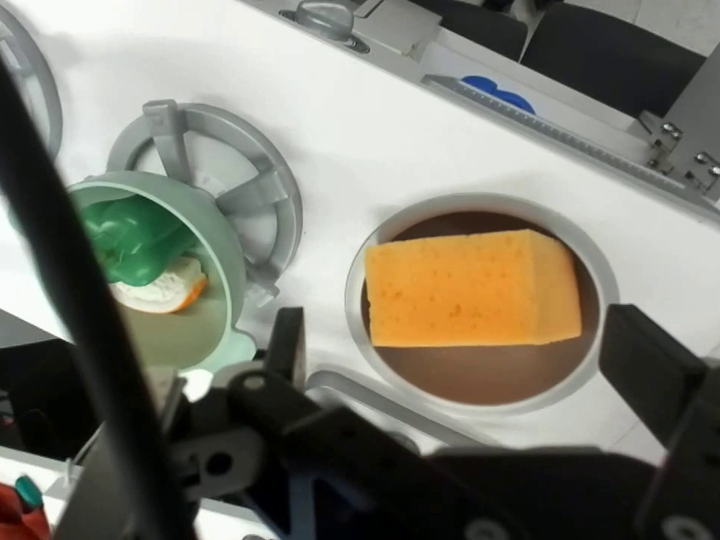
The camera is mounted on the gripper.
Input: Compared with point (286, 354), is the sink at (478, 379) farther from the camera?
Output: Yep
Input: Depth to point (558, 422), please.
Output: 38.4 cm
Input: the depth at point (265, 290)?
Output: 34.7 cm
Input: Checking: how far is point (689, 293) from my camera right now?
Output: 31.3 cm
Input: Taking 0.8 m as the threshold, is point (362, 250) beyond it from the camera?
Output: Nope
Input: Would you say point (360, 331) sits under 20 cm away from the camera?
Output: Nope
